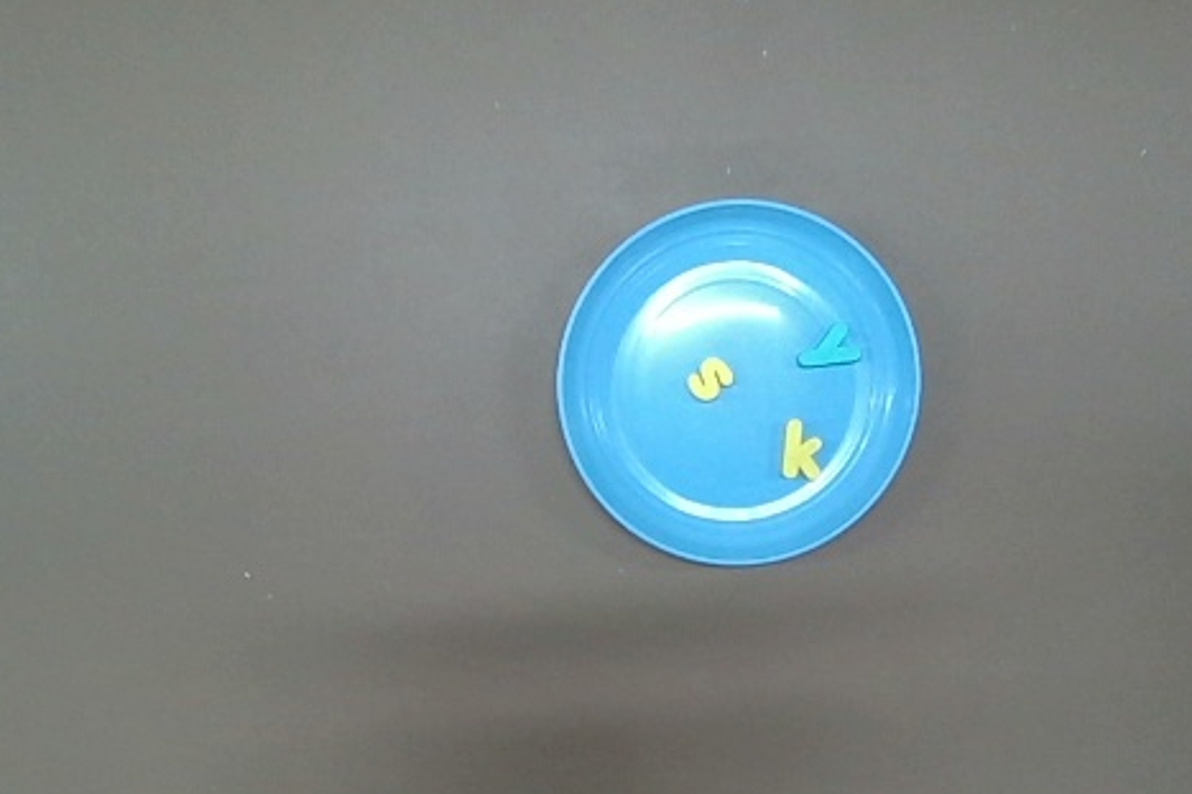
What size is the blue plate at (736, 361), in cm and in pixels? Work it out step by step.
Physical size ≈ 19.6 cm
Edge pixels: (611, 510), (867, 254)
Size in pixels = √((867 − 611)² + (510 − 254)²) = 362 px
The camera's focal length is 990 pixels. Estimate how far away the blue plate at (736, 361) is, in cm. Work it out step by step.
Distance from the camera = focal length × physical size / size in pixels = 990 × 19.6 / 362 = 53.6 cm
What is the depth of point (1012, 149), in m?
0.545
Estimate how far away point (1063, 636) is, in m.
0.577
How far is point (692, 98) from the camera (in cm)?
54.2
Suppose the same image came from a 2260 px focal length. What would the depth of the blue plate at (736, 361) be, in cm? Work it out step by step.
Distance from the camera = focal length × physical size / size in pixels = 2260 × 19.6 / 362 = 122.4 cm
